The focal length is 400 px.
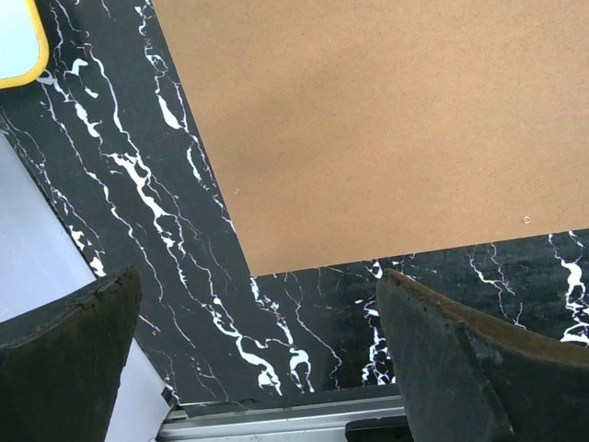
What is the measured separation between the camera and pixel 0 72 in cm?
24.3

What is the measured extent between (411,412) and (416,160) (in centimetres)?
18.5

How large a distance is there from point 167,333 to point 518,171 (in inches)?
12.89

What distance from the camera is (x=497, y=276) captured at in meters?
0.297

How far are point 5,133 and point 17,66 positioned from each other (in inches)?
3.88

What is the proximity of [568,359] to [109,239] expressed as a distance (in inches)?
13.89

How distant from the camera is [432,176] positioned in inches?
10.67

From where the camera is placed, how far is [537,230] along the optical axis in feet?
0.897

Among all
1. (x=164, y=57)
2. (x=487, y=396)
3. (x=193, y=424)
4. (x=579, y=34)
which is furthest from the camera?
(x=193, y=424)

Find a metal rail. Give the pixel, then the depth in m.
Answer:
(276,424), 0.412 m

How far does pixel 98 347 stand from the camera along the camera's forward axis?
0.107 metres

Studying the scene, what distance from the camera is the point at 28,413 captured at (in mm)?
74

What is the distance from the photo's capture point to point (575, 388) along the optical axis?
2.25 inches

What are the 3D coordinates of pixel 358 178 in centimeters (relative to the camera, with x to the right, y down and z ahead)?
(4.4, -3.0, 28.0)

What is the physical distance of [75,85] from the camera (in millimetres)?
291

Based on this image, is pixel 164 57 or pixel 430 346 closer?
pixel 430 346

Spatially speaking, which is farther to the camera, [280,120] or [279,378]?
[279,378]

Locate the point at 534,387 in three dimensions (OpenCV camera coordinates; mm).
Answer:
(38, 26, 65)

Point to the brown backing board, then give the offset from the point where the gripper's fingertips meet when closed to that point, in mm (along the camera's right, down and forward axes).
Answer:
(433, 120), offset (100, -82, 108)
